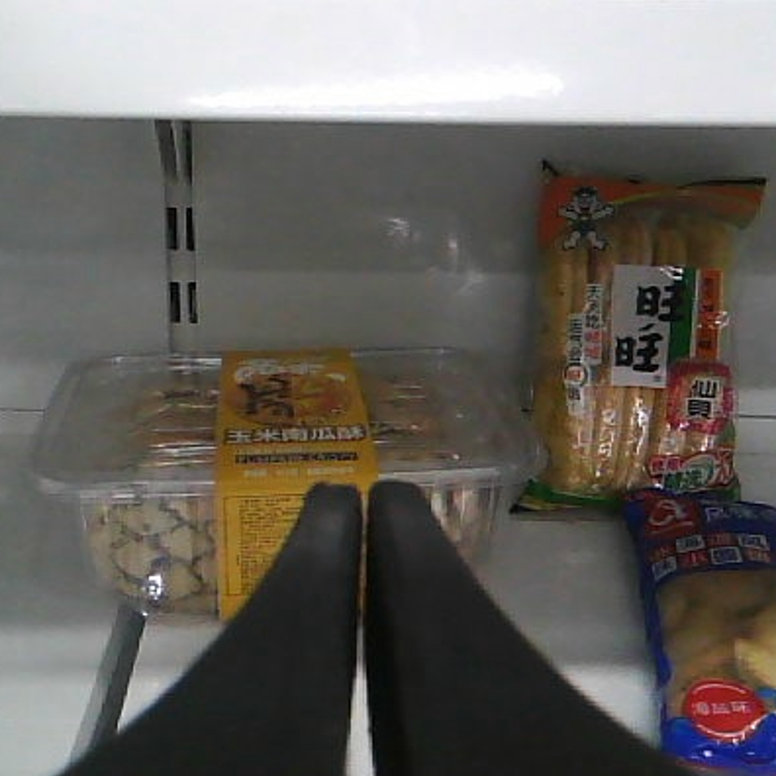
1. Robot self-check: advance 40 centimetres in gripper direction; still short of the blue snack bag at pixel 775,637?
Nope
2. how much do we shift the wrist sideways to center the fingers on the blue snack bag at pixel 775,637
I'd say 17.8 centimetres to the right.
